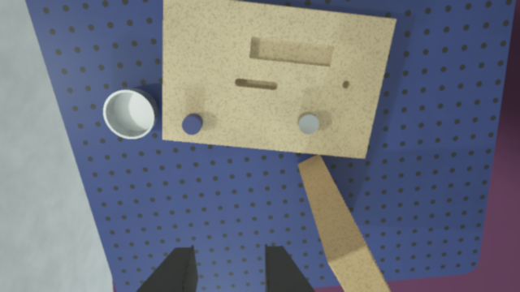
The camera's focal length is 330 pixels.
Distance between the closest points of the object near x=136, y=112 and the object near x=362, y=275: 14.5 centimetres
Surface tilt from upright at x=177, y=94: 90 degrees
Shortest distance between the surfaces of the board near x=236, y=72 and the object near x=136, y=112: 0.7 centimetres
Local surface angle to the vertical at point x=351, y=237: 0 degrees
